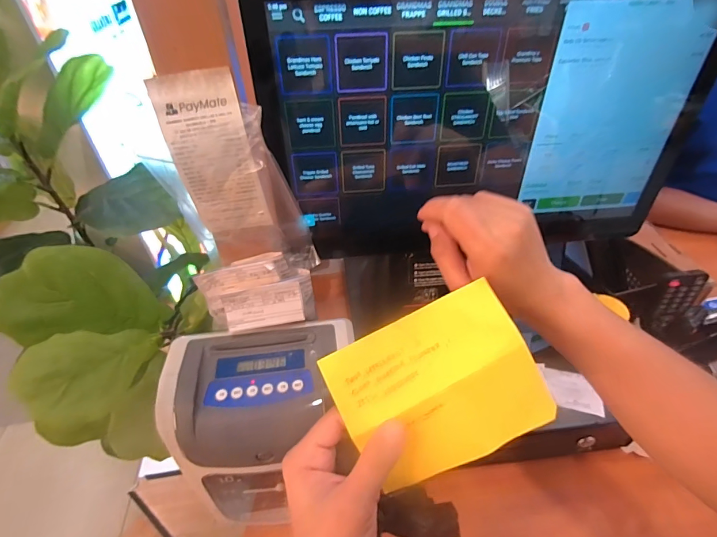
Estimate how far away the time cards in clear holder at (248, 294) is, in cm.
36.4
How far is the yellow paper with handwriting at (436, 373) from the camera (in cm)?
24.7
